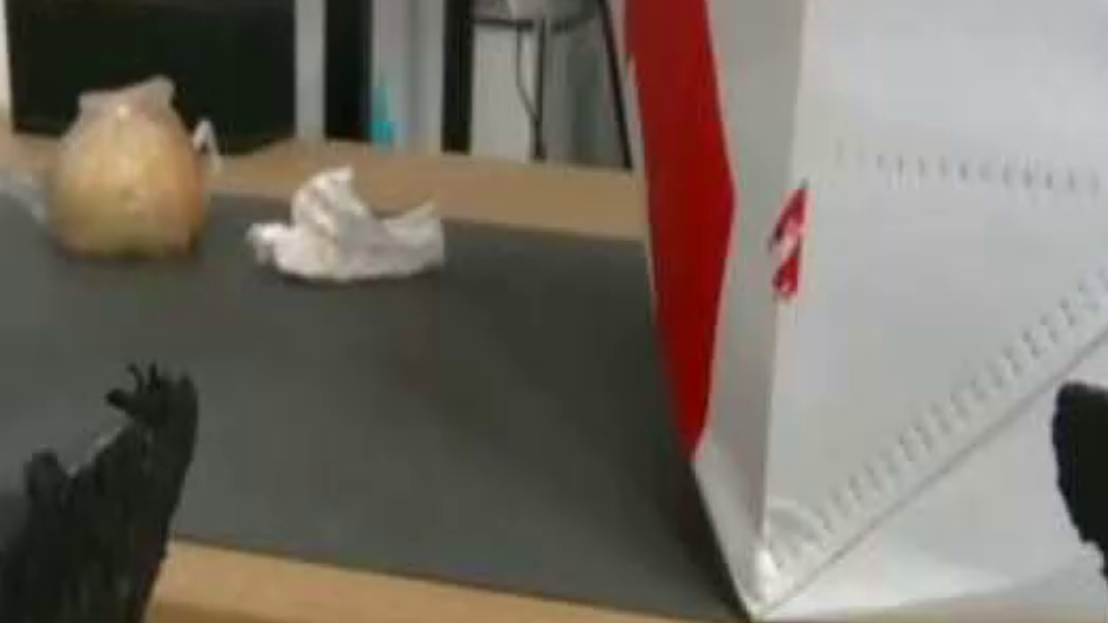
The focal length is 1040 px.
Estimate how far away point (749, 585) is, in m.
0.278
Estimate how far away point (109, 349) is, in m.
0.427
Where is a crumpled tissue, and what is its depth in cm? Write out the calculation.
Pixel: (349, 230)
Opposite edges: (249, 233), (440, 217)
Apparent size = √((440 - 249)² + (233 - 217)²) = 192 px
Actual size ≈ 10.3 cm
Distance = focal length × actual size / apparent size = 1040 × 10.3 / 192 = 55.8 cm
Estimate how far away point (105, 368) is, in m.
0.408
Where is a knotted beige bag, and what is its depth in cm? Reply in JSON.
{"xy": [126, 173], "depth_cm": 53.2}
